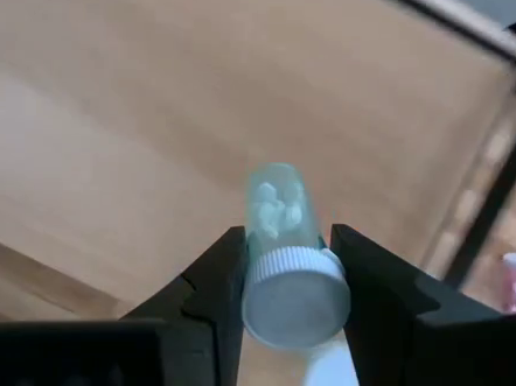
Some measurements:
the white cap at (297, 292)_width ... 24 millimeters
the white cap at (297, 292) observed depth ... 81 millimeters
